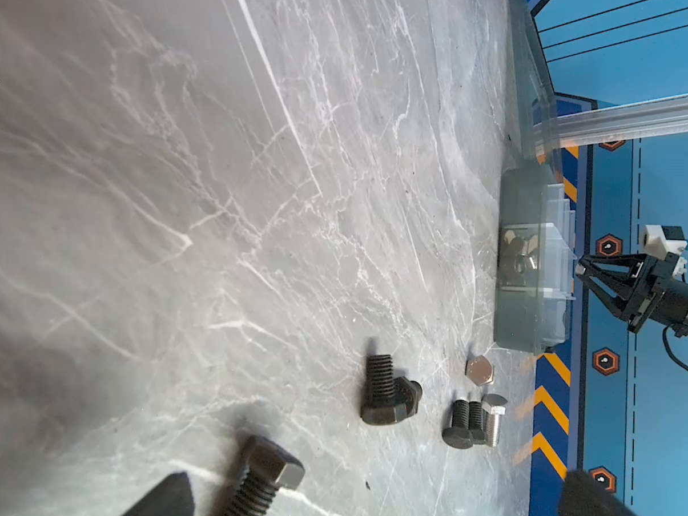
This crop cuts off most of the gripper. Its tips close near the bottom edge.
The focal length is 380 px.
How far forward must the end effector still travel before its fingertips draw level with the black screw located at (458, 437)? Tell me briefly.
15.8 centimeters or so.
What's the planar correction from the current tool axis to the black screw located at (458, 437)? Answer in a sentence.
Go 6.7 centimeters to the right and 15.9 centimeters down.
